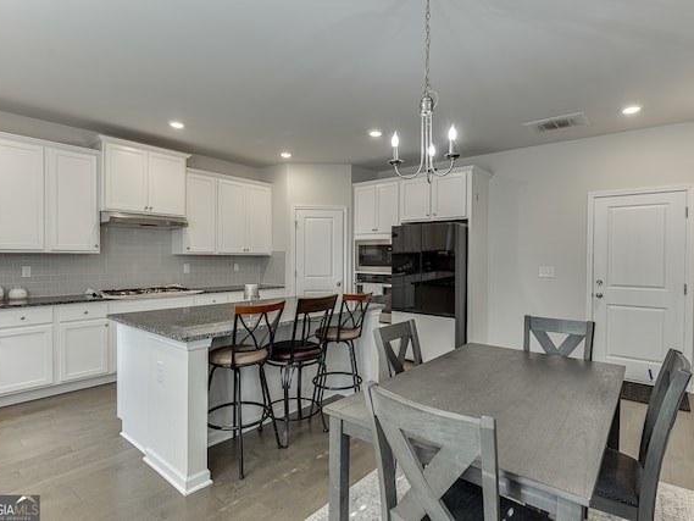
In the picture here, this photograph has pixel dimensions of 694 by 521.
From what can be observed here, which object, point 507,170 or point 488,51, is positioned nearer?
point 488,51

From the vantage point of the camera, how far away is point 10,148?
3.56 metres

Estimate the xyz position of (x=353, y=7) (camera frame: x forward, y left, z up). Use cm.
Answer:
(210, -3, 134)

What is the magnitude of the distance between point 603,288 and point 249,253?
4.31m

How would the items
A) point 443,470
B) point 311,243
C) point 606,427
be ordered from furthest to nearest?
point 311,243
point 606,427
point 443,470

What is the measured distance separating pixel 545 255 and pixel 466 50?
285 centimetres

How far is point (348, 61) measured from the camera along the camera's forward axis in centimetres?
269

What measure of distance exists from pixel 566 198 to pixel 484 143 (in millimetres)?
1091

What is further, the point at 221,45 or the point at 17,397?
the point at 17,397

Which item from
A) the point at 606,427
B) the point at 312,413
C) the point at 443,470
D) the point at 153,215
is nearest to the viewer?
the point at 443,470

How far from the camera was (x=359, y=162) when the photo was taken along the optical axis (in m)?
5.54

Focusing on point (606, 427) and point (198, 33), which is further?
point (198, 33)

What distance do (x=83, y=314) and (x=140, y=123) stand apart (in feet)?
6.31

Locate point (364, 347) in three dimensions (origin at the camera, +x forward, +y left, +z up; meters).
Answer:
(3.68, -0.16, -0.80)

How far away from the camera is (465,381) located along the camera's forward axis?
1.87m

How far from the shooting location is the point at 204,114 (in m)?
3.71

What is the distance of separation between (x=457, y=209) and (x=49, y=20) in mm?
3818

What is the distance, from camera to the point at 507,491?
1.13 m

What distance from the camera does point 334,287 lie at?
560cm

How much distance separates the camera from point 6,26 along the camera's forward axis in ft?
7.57

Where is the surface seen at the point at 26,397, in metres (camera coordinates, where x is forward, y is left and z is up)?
(3.58, 2.86, -1.22)

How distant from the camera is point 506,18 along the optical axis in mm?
2173

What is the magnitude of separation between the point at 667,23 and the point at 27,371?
525cm
